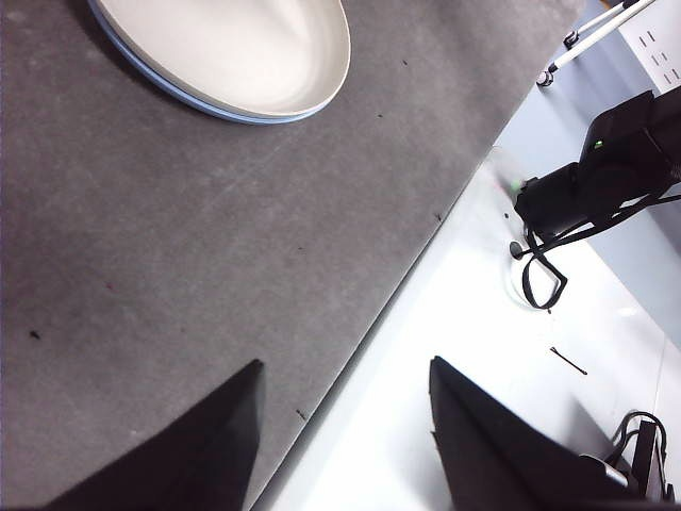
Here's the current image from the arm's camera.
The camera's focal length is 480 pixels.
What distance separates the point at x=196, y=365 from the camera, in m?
0.286 m.
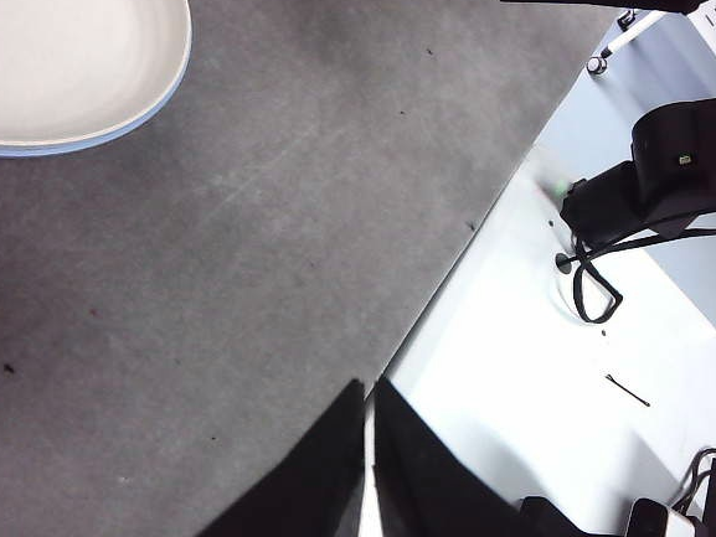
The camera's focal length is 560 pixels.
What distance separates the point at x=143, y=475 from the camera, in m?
0.272 m.
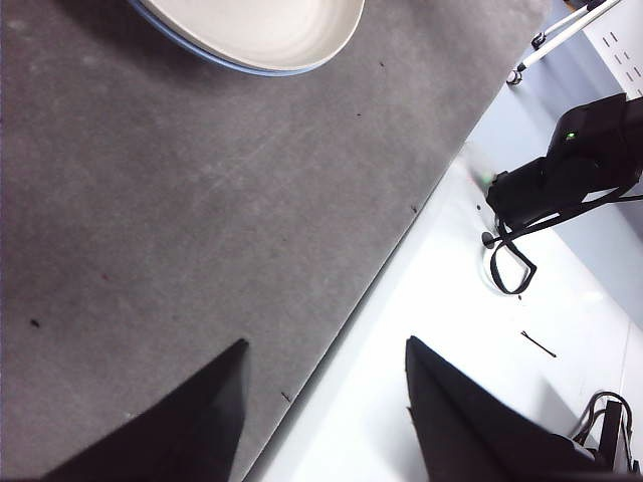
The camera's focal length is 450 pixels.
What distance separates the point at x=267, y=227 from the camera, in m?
0.346 m.
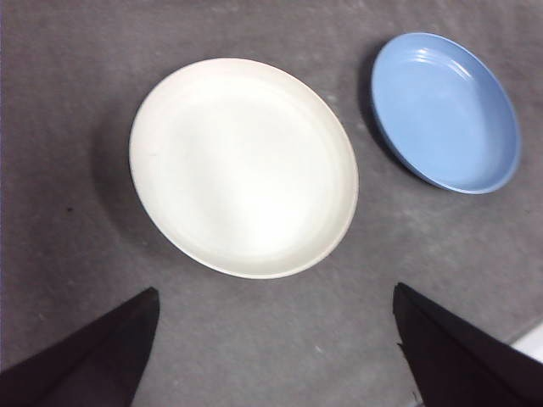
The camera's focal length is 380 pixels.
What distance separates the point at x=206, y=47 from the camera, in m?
0.381 m.
